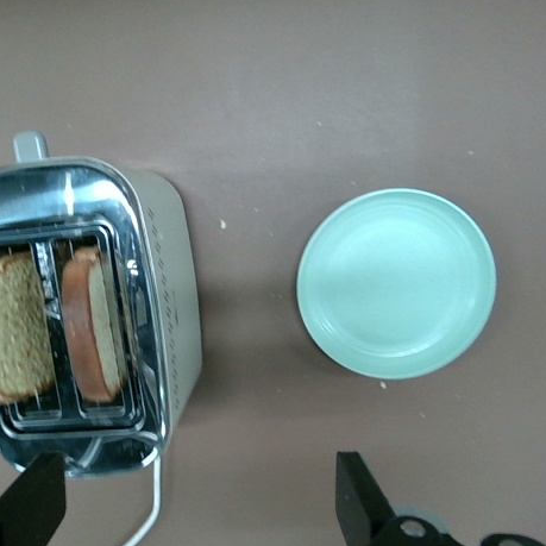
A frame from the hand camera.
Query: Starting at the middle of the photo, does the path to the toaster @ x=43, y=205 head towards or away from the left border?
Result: towards
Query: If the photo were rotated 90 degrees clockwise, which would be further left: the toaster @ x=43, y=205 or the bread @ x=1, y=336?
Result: the bread
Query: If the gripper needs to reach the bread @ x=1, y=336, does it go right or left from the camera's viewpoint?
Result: left
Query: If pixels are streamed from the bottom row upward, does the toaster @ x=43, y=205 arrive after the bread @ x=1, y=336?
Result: yes
